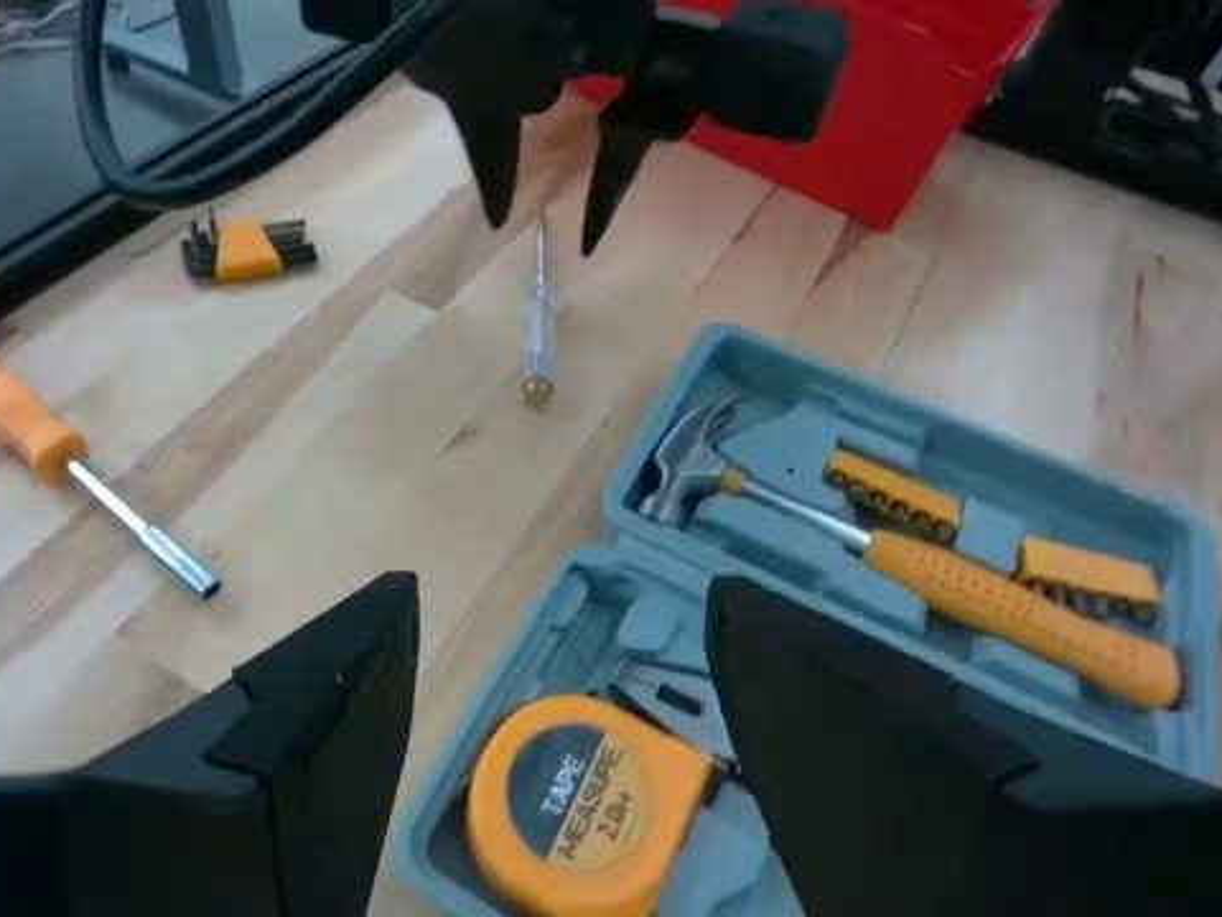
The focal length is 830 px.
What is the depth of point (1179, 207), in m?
0.483
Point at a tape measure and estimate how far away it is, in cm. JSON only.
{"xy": [589, 785], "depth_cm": 22.6}
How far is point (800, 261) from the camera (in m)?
0.424
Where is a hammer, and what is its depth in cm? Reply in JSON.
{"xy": [1126, 663], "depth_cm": 27.0}
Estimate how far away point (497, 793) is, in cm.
22.4
